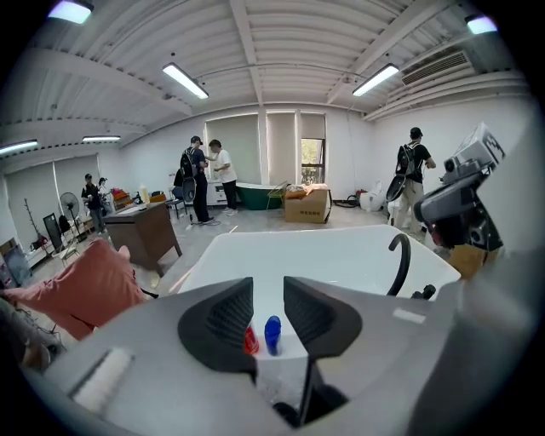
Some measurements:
From where this photo was taken, how far away is the spot at pixel (x=309, y=155)? 3.6m
Measure the straight-line distance from the spot at pixel (x=309, y=155) to the spot at pixel (x=386, y=229). 3.3m
Could you figure out which of the spot at pixel (x=386, y=229) and the spot at pixel (x=359, y=199) is farther away? the spot at pixel (x=359, y=199)
distance camera the spot at pixel (x=179, y=269) 1.3m
